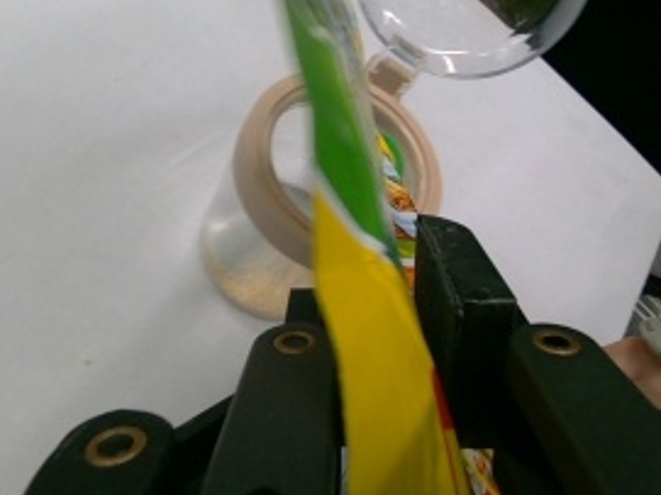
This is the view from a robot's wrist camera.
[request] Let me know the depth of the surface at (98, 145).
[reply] approx. 25.8 centimetres
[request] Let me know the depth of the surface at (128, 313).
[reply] approx. 23.6 centimetres
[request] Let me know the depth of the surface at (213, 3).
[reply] approx. 31.5 centimetres
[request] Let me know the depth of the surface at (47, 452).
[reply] approx. 20.7 centimetres
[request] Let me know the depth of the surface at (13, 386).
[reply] approx. 21.0 centimetres
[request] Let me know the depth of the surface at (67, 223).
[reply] approx. 24.0 centimetres
